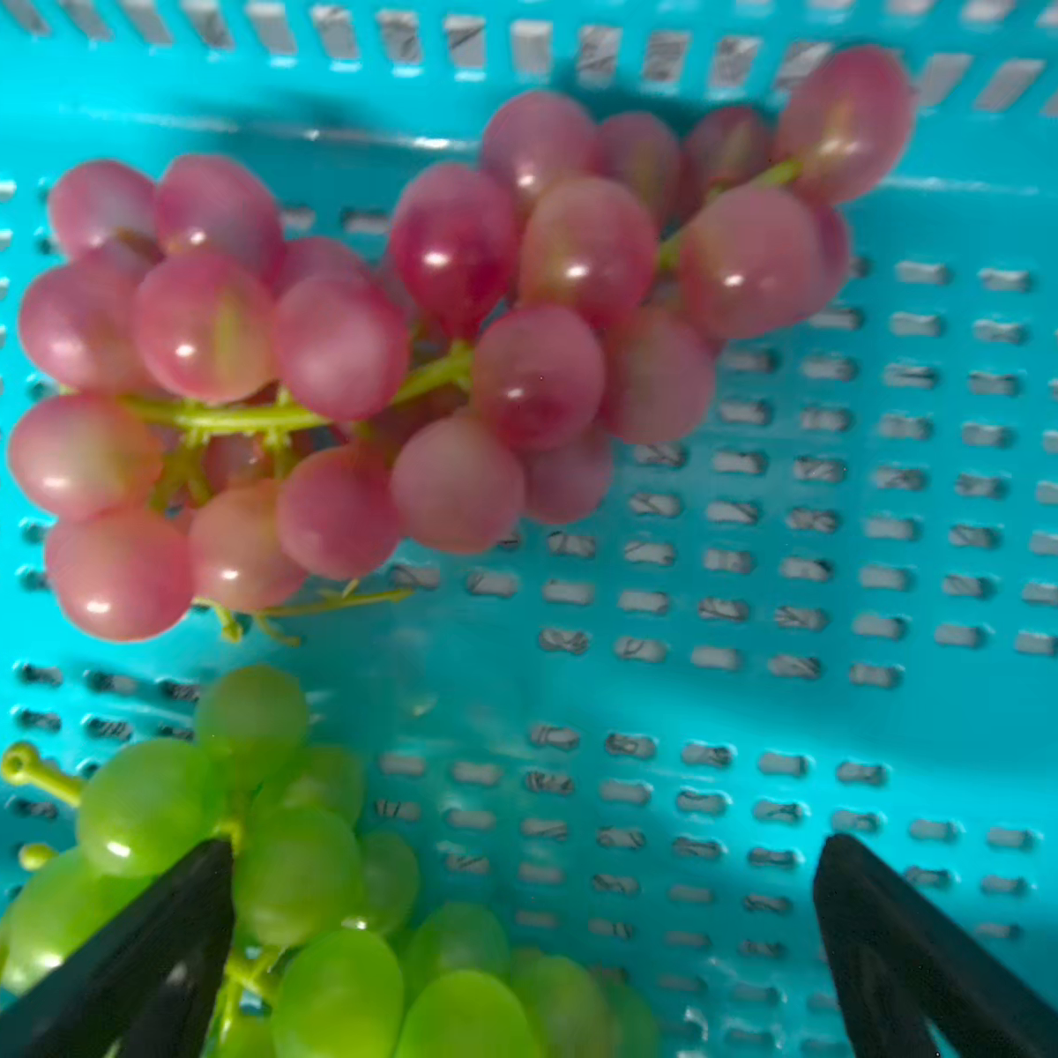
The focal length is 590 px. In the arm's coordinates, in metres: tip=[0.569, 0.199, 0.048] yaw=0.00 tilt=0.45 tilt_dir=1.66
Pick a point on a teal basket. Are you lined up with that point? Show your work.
Teal basket: at (960, 611)
Going straight down, the gripper lands at: (526, 797)
Gap right in the picture ≈ 0.084 m
Gap up in the picture ≈ 0.036 m
Picture right, in the arm's axes = (cos(yaw), sin(yaw)) = (cos(0.00), sin(0.00)) = (1.000, 0.000)
Picture up, in the arm's axes = (-sin(yaw), cos(yaw)) = (0.000, 1.000)
Move = gap right × picture right + gap up × picture up = 0.084 × (1.000, 0.000) + 0.036 × (0.000, 1.000) = (0.084, 0.036) m
New position = tip + move = (0.569, 0.199) + (0.084, 0.036) = (0.653, 0.235) m
Distance to move = √(0.084² + 0.036²) = 0.091 m
Lined up (within 0.02 m)? 0.091 ≥ 0.02, so no
